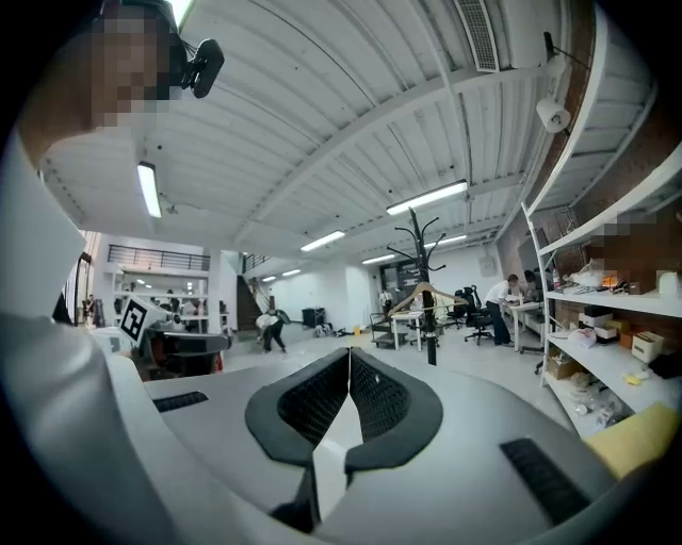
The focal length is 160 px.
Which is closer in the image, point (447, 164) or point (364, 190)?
point (447, 164)

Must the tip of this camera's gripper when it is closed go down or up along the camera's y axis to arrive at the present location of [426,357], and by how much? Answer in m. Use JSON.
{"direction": "down", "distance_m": 1.518}

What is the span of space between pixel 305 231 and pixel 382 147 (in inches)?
103.32

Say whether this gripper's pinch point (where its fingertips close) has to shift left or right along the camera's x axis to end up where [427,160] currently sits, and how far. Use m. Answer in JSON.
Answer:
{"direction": "right", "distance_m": 1.081}

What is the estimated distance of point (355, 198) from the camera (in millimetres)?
2614

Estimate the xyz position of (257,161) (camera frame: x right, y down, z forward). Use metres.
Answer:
(-1.096, -1.347, 1.590)

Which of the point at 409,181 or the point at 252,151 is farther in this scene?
the point at 409,181

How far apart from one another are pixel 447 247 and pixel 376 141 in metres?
4.579

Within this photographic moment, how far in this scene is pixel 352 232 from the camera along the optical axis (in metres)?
3.761

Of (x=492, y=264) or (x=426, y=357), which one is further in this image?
(x=492, y=264)

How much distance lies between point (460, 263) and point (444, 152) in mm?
4203

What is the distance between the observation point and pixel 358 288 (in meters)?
5.255

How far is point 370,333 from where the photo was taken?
4942 millimetres

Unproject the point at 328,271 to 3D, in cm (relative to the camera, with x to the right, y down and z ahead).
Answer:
(-60.8, 3.3, 536.1)

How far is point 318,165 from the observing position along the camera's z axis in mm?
1571

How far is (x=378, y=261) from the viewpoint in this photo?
210.92 inches

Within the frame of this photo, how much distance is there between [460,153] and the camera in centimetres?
155.8

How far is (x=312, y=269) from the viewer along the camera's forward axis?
5.642m

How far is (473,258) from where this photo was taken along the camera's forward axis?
4478 mm

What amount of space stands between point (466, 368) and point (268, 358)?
3.674 metres

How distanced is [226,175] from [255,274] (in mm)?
4541

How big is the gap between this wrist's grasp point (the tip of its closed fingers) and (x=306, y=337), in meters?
5.613

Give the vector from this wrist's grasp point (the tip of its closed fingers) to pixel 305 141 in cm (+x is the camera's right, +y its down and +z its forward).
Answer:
(-44.7, -147.6, 133.6)

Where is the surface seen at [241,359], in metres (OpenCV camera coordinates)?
(-2.289, 1.921, 2.858)

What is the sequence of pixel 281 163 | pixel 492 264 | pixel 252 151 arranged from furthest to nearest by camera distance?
pixel 492 264 > pixel 281 163 > pixel 252 151

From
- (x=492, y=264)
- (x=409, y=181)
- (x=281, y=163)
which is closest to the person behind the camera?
(x=281, y=163)

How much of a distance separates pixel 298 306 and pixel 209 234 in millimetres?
3742
